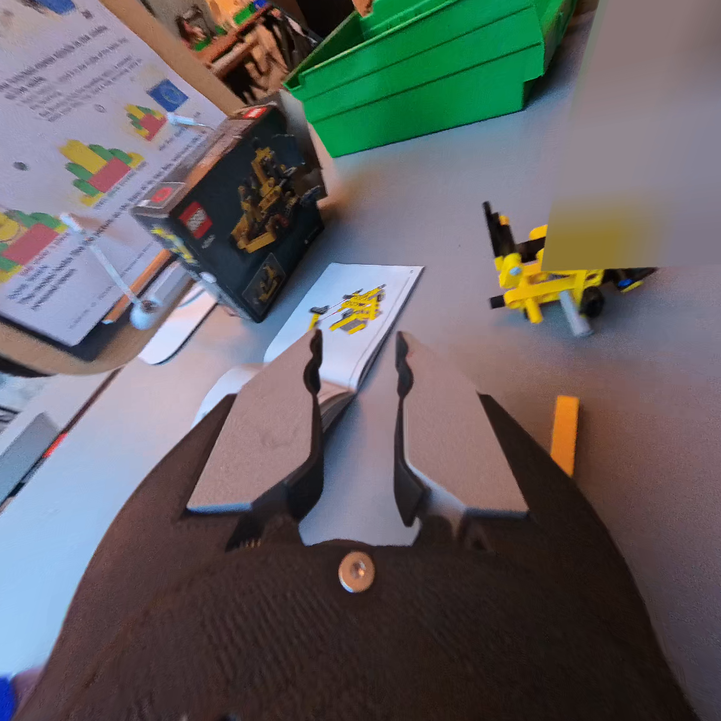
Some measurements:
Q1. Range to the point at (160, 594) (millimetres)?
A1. 50 millimetres.

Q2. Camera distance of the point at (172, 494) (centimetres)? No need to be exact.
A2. 7 centimetres.

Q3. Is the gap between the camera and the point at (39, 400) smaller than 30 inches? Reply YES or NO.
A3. YES.

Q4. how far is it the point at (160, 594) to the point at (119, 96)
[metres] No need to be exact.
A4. 0.41 metres.

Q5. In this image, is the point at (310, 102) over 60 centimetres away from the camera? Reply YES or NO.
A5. NO.

